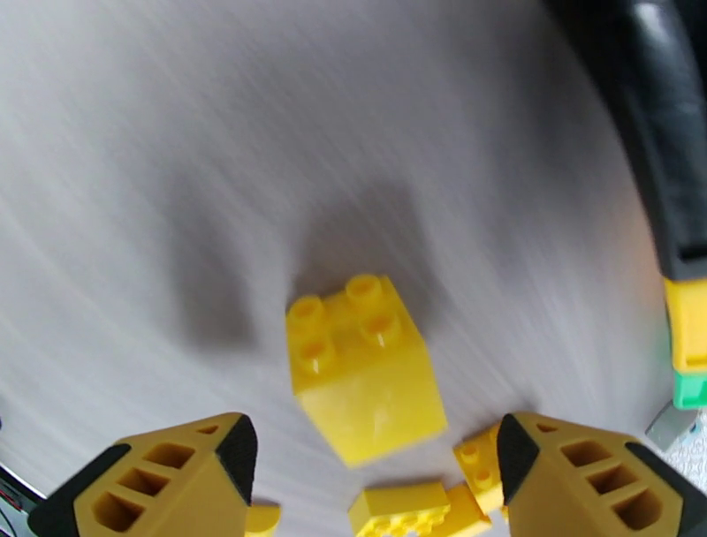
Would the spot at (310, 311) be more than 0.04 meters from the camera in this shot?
yes

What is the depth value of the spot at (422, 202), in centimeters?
Looks like 9.8 centimeters.

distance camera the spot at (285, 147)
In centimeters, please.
Its depth is about 8.3 centimeters.

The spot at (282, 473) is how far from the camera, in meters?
Its depth is about 0.141 meters.

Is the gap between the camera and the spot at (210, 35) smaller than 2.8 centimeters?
no

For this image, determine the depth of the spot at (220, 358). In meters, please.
I'd say 0.105 meters.

